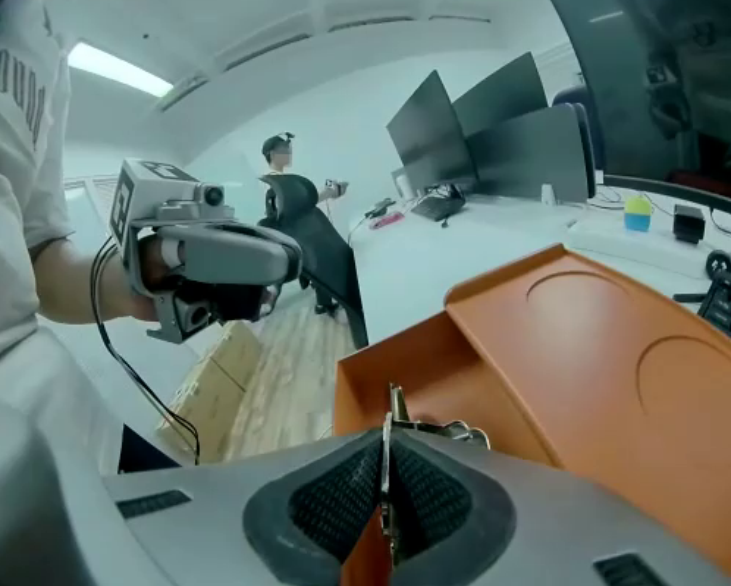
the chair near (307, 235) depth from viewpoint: 0.756 meters.
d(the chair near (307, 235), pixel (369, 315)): 0.472 meters.
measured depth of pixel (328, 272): 0.737 meters.
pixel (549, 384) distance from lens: 0.090 meters.
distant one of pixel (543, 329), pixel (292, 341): Pixel (292, 341).
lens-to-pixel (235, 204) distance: 2.701 meters.
